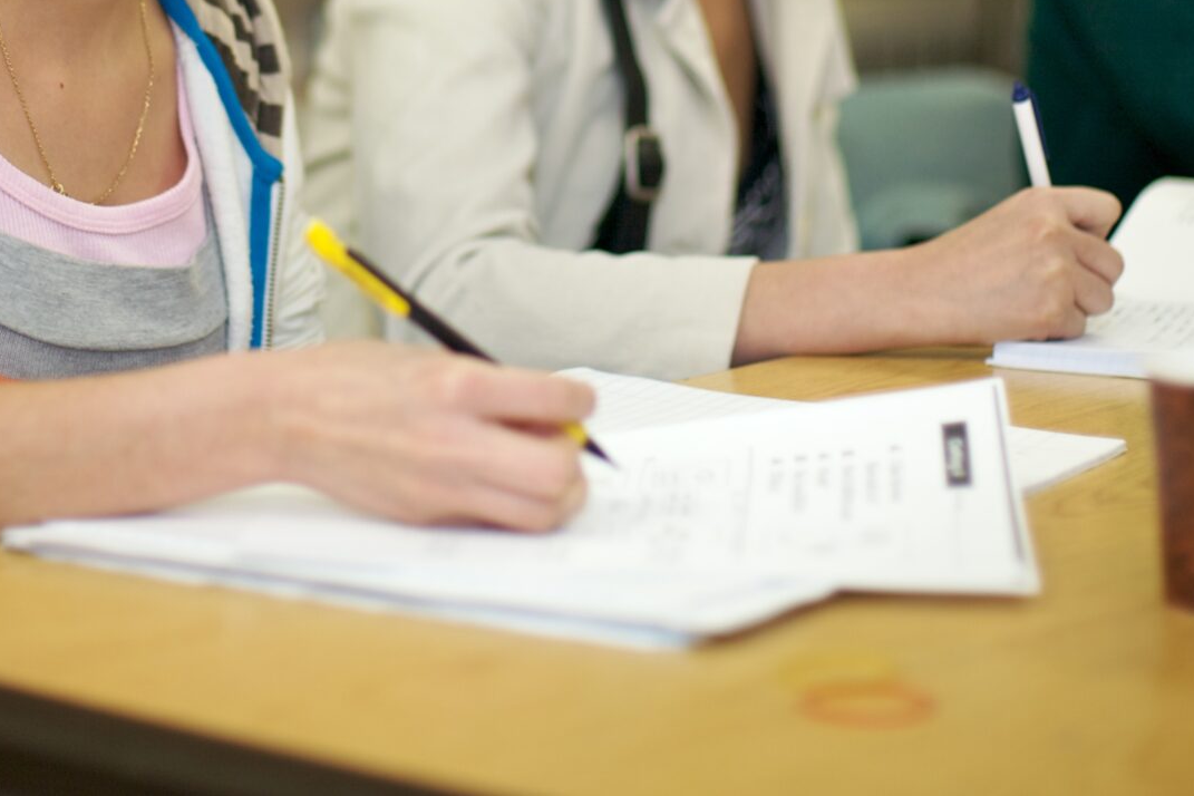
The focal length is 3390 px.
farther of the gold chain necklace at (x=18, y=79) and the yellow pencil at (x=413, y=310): The gold chain necklace.
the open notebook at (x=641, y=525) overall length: 0.36m.
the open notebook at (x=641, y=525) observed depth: 1.25m.
